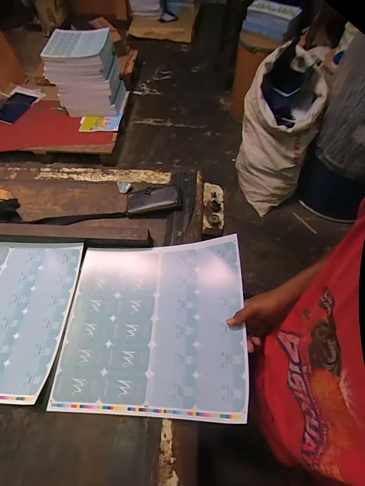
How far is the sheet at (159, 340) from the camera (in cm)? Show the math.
Opposite edges: (57, 363), (248, 362)
Physical span ≈ 41.0 cm
Span in the image = sqrt((248 - 57)^2 + (363 - 362)^2) = 191 px
Focal length ≈ 250 px
Depth = focal length * physical span / span in the image = 250 * 41.0 / 191 = 53.7 cm
